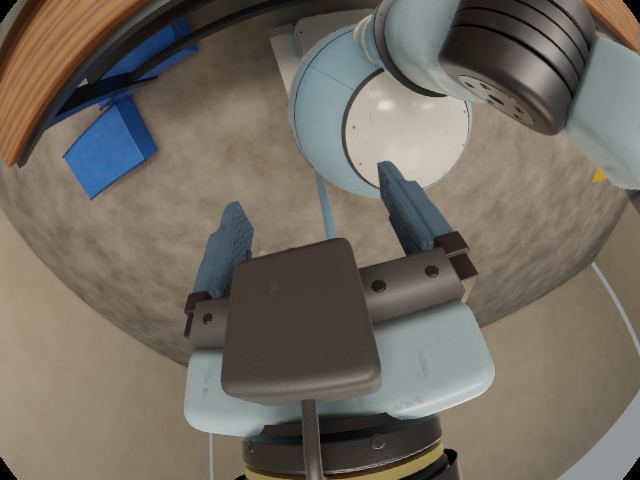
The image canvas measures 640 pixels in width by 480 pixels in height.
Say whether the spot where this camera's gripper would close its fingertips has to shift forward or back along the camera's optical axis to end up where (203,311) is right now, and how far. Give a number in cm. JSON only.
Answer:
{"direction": "back", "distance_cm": 7.8}

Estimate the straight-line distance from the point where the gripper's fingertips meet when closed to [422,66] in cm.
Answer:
20.0

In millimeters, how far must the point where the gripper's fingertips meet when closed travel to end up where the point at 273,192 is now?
1223

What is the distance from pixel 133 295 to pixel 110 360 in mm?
1594

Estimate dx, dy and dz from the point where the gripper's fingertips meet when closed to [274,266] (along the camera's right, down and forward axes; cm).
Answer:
(-0.4, 3.5, -10.1)

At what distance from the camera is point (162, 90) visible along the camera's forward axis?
2.640ft

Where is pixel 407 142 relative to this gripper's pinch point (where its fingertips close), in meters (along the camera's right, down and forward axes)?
(0.178, -0.162, 0.251)

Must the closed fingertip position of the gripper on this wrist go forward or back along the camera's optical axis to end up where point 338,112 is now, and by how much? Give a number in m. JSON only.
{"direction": "forward", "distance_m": 0.257}

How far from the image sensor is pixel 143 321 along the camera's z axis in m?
2.317

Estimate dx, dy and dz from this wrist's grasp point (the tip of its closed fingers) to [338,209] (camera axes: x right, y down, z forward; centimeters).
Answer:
(12.3, -16.4, 130.3)

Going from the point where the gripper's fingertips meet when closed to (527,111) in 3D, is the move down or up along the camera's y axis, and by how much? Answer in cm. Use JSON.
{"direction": "up", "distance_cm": 7.2}

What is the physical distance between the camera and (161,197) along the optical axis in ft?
4.024

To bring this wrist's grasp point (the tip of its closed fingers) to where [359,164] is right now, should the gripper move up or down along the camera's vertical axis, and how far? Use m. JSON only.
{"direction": "up", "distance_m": 0.131}

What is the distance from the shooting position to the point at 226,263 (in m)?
0.111

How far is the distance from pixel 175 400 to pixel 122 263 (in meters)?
3.259

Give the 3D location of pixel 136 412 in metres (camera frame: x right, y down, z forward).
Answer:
(-2.862, 2.691, 2.090)

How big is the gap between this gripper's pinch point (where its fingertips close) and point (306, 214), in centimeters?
131.4

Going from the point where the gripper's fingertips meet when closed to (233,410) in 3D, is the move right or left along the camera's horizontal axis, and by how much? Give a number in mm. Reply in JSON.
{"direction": "left", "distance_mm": 17}

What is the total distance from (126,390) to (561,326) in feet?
28.301

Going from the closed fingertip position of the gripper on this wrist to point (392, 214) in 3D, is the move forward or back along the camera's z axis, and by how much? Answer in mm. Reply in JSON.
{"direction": "back", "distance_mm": 21}
